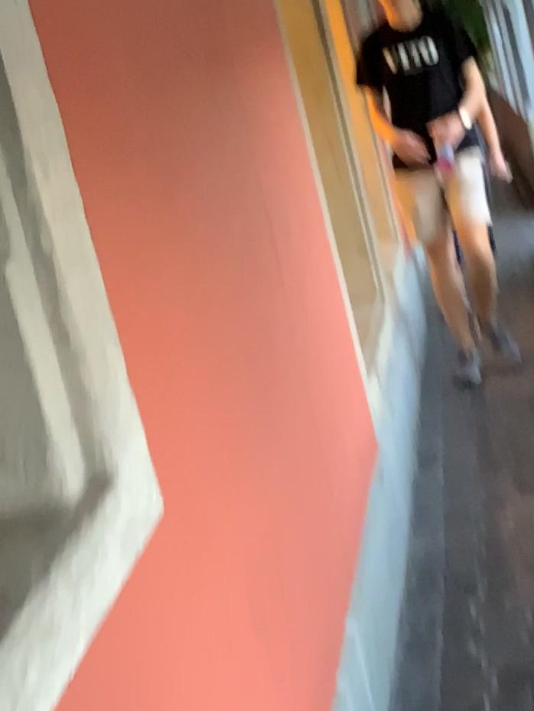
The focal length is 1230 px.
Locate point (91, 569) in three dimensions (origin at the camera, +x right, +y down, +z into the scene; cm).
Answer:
(-17, 21, 126)

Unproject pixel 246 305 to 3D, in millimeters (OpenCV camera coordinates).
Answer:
(-36, -90, 2198)

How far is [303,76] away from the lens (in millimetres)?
4308

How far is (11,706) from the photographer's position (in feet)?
3.36

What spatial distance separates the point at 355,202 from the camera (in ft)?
15.3

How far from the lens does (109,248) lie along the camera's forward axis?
4.99 feet

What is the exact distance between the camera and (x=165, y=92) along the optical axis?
187cm

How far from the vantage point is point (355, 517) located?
2.98 metres

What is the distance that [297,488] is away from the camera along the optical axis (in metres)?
2.36

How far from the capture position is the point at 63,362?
1336 millimetres

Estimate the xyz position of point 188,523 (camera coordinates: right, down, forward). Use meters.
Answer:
(-0.10, 0.21, 1.61)

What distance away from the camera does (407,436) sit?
4156mm
